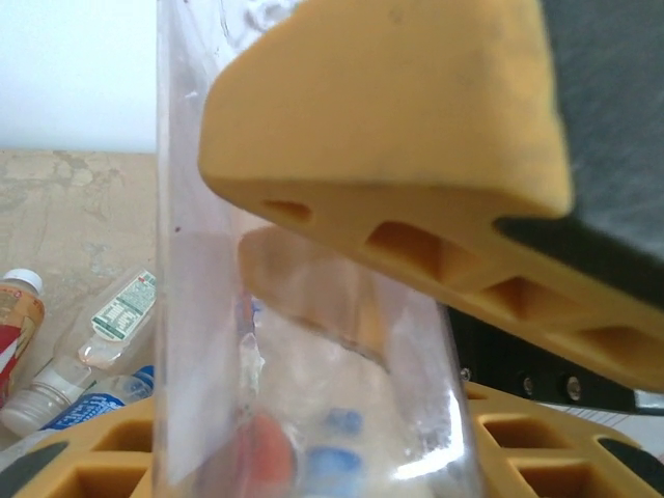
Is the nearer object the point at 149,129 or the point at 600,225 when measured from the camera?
the point at 600,225

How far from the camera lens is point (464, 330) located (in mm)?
130

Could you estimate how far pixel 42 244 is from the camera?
1.422 feet

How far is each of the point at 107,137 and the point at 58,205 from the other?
171mm

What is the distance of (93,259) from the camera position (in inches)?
17.85

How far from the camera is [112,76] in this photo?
1.808ft

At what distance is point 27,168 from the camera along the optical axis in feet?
1.658

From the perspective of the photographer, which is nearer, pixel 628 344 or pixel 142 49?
pixel 628 344

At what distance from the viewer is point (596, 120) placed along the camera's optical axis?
26mm

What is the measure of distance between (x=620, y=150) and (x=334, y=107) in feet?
0.071

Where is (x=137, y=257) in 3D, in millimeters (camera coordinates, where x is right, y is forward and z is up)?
(-231, 489, -14)

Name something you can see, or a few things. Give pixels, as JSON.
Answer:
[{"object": "clear bottle", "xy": [197, 259]}]

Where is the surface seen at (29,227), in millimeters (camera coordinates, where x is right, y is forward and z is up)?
(-329, 442, 21)

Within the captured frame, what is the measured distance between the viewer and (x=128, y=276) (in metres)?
0.379

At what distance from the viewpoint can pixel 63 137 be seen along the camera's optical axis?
56.7cm

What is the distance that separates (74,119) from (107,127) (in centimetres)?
4.7

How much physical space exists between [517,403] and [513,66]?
0.064 metres

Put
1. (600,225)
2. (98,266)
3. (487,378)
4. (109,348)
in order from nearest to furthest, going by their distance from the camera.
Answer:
(600,225)
(487,378)
(109,348)
(98,266)
